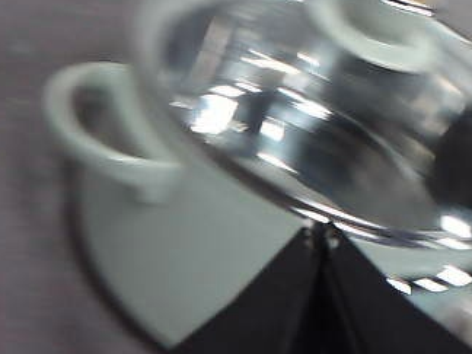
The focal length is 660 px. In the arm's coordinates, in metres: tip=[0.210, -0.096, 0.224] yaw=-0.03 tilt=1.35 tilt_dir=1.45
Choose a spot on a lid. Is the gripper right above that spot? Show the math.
Lid: at (443, 131)
Going straight down, the gripper lands: below the picture
Gap right in the picture: about 0.132 m
Gap up in the picture: about 0.257 m
Picture right, in the arm's axes = (cos(yaw), sin(yaw)) = (cos(-0.03), sin(-0.03)) = (1.000, -0.030)
Picture up, in the arm's axes = (-sin(yaw), cos(yaw)) = (0.030, 1.000)
Move = gap right * picture right + gap up * picture up = 0.132 * (1.000, -0.030) + 0.257 * (0.030, 1.000) = (0.140, 0.253) m
New position = tip + move = (0.210, -0.096) + (0.140, 0.253) = (0.350, 0.157) m
Length of the move = sqrt(0.140^2 + 0.253^2) = 0.289 m
Lined up (within 0.02 m)? 0.289 >= 0.02, so no
